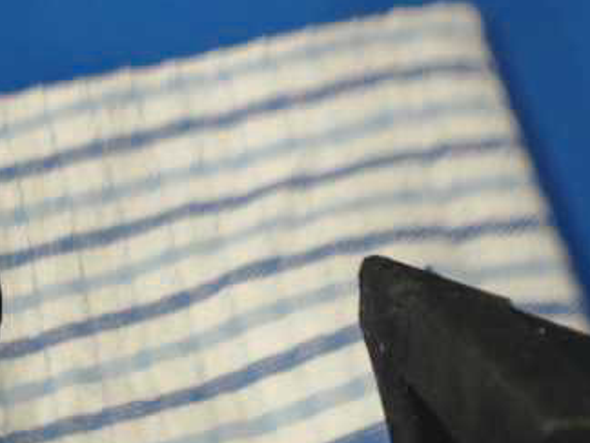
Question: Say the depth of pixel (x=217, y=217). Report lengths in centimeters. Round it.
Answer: roughly 32 centimeters

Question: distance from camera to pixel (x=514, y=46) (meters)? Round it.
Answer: roughly 0.35 meters

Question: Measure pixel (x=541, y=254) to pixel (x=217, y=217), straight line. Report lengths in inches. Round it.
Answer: roughly 3 inches

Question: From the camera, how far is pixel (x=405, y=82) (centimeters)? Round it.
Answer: roughly 33 centimeters

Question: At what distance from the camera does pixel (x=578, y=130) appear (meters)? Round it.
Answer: roughly 0.34 meters

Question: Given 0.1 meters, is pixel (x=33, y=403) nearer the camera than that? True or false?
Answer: false

